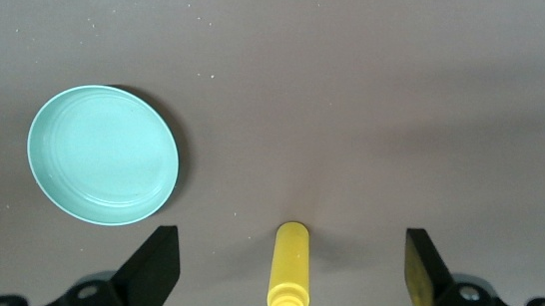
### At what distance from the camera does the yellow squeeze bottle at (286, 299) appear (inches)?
16 in

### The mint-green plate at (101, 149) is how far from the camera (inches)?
21 in

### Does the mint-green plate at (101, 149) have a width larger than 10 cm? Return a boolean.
true

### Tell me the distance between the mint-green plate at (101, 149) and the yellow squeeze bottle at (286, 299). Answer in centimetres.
33 cm

